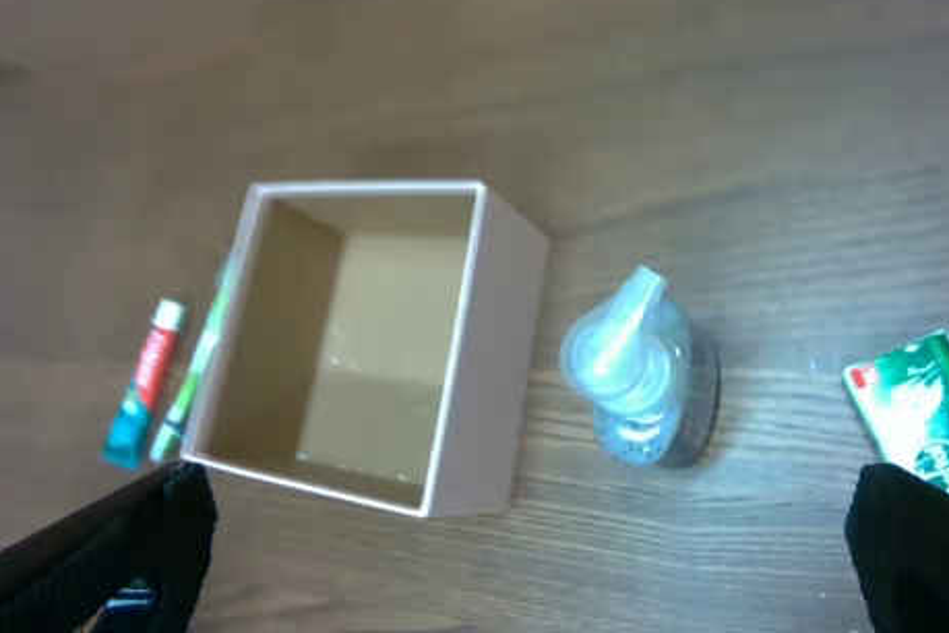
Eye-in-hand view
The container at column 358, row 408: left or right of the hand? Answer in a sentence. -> The container at column 358, row 408 lies to the gripper's left.
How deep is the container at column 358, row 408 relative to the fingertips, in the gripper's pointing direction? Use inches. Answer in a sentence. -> The approach-axis offset between the TCP and the container at column 358, row 408 is 13.1 inches.
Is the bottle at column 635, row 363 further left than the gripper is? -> no
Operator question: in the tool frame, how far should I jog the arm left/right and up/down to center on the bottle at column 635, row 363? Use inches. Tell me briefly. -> Go 1.8 inches right and 3.2 inches down.
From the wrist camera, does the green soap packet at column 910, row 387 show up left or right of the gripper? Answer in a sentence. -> To line up with the green soap packet at column 910, row 387, the gripper must shift right.
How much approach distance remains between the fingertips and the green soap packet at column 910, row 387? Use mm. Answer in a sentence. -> The green soap packet at column 910, row 387 lies ahead of the gripper tips, along the gripper axis, by 207 millimeters.
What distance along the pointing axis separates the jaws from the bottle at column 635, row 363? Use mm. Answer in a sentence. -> The along-axis distance from the fingertips to the bottle at column 635, row 363 works out to 161 millimeters.
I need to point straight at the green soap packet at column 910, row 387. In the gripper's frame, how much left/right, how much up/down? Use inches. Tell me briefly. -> Go 7.7 inches right and 5.0 inches down.
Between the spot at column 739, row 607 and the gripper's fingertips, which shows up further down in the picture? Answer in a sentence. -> In the picture, the spot at column 739, row 607 appears further down.
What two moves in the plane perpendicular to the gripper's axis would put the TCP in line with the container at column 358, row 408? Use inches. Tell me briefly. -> Move 4.8 inches left and 9.3 inches down.
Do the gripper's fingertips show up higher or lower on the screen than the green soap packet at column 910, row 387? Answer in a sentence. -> The gripper's fingertips are lower in the picture.
